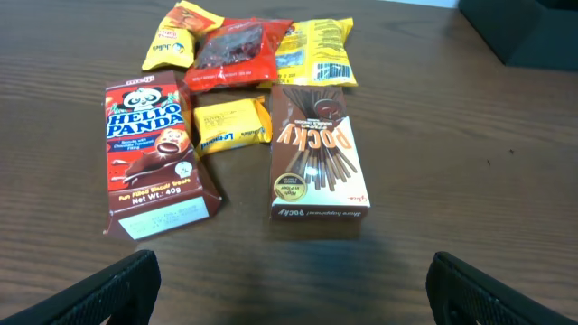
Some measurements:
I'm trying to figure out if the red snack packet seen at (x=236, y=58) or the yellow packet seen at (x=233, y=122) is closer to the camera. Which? the yellow packet
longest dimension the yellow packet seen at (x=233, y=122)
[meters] roughly 0.064 m
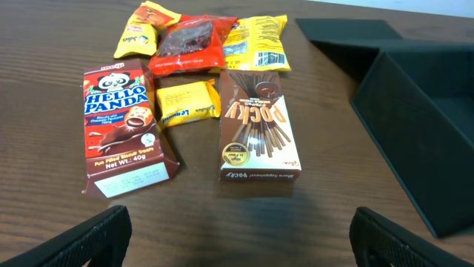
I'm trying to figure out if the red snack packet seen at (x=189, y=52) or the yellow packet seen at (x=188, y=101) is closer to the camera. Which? the yellow packet
